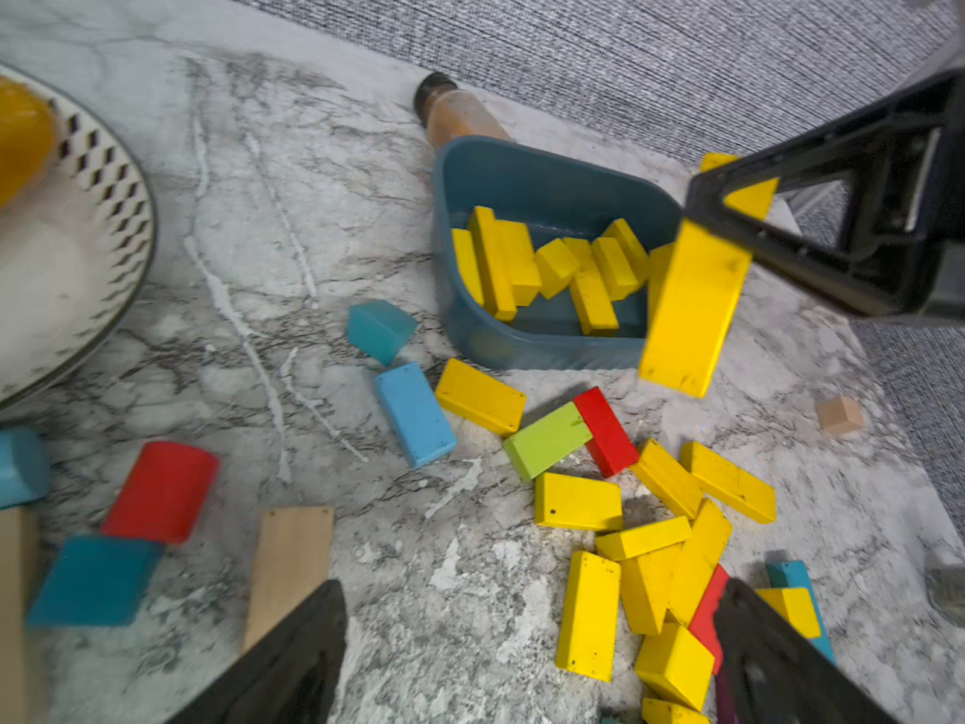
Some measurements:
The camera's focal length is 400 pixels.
**Question:** the move, not forward, that aims the claw at the long yellow bar in inches? Round it. Reply in plain English.
**Answer:** The end effector points straight at the long yellow bar after shifting 3 inches right and 1 inch up.

**Question:** Measure the sideways offset of the red block located at (607, 429) from the jaws. Measure in inches. Round it. Reply in plain English.
**Answer:** To line the gripper up with the red block located at (607, 429), it needs to move 2 inches right.

**Question:** For this frame, decide whether the end effector is aligned with the yellow building blocks to within 0.56 inches. (Y/N)
**Answer:** N

**Question:** Are your fingers closer to the blue bin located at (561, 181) or the lime-green block located at (545, 440)? Reply in plain English.
**Answer:** When the blue bin and the lime-green block located at (545, 440) are compared by distance to the fingertips, the closer is the lime-green block.

**Question:** how far do I still have to push forward to be even with the yellow building blocks
Measure in inches. Round it. Reply in plain English.
**Answer:** In the gripper's forward direction, the gap from the tips to the yellow building blocks measures 9 inches.

**Question:** Please tell me the depth of the long yellow bar as seen from the camera. Measure in inches. Round it. Reply in plain English.
**Answer:** The picture puts the long yellow bar at a depth of 7 inches.

**Question:** Along the gripper's pointing direction, would the red block located at (607, 429) lie beyond a 18 inches advance? (Y/N)
**Answer:** N

